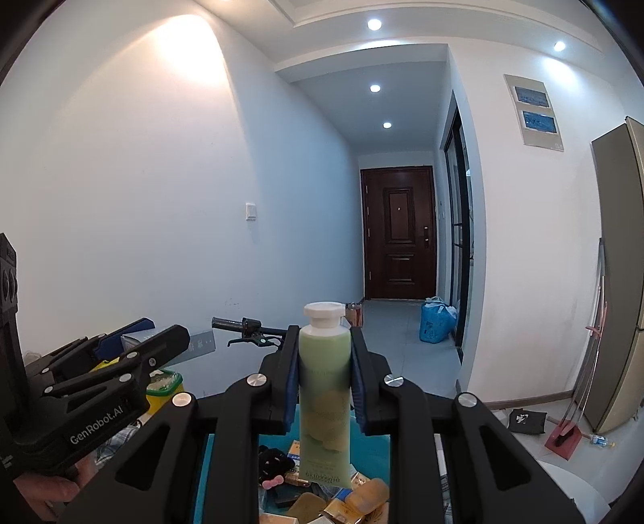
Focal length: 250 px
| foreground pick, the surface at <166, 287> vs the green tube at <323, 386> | The green tube at <323, 386> |
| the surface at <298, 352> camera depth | 0.098 m |
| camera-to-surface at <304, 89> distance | 1.770 m |
